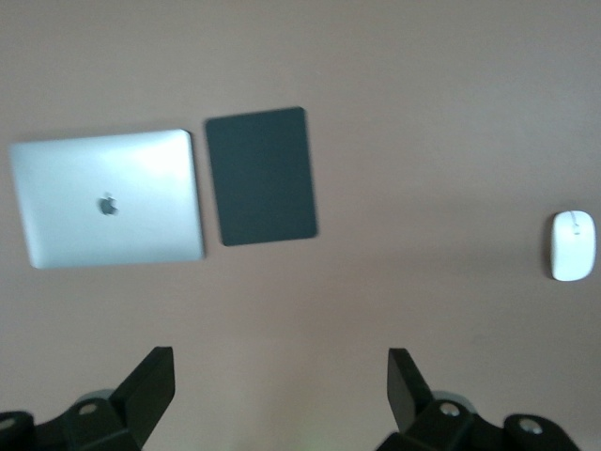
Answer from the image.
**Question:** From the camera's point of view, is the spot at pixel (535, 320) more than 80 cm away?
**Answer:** no

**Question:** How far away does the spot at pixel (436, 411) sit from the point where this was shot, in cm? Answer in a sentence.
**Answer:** The distance between the lens and the spot at pixel (436, 411) is 10.5 cm.

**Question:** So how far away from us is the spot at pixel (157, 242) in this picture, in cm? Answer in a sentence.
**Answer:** Relative to the camera, the spot at pixel (157, 242) sits at a depth of 60.8 cm.

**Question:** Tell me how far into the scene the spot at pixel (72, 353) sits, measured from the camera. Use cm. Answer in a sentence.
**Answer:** In this image, the depth of the spot at pixel (72, 353) is roughly 65.8 cm.

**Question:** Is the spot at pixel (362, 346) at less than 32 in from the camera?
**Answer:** yes

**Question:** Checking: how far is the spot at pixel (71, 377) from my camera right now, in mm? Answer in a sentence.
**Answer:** The estimated depth of the spot at pixel (71, 377) from the camera is 666 mm.

